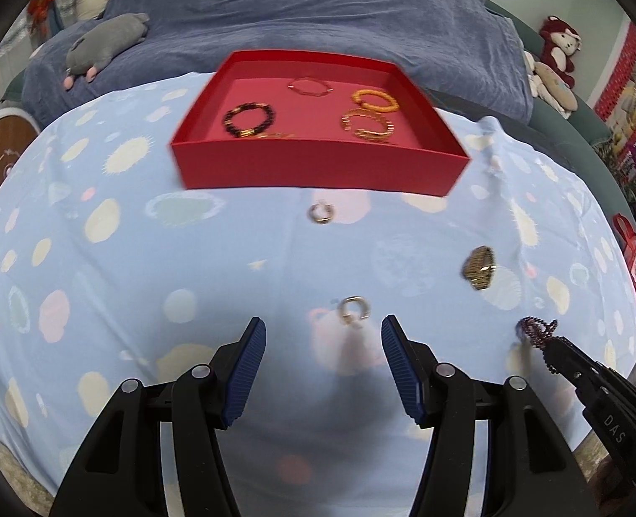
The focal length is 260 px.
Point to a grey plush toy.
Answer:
[108,41]

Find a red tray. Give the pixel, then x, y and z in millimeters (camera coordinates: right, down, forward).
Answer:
(321, 169), at (3, -67, 187)

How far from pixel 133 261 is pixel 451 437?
0.205m

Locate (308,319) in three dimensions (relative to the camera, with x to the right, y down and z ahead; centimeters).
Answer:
(-0.6, 3.7, 15.2)

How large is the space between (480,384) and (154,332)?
6.77 inches

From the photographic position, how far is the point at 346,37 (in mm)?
630

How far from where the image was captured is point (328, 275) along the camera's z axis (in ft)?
0.552

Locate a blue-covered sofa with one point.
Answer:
(304, 18)

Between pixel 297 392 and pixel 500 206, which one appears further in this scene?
pixel 500 206

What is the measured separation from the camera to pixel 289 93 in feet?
0.941

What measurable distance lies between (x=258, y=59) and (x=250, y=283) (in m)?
0.321

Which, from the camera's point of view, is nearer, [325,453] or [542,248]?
[325,453]

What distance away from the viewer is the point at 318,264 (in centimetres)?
17.1

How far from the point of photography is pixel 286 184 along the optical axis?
199mm

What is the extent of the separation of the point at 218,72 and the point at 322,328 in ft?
0.953

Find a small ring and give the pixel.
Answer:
(321, 212)

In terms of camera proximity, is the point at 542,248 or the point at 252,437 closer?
the point at 252,437

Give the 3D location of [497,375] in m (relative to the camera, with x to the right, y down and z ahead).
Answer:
(0.130, 0.086, 0.140)

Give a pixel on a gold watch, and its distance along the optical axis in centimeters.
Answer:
[479, 268], 17.1 centimeters

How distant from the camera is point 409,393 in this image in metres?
0.075

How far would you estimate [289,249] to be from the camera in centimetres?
17.5

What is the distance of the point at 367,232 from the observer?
18.9 cm
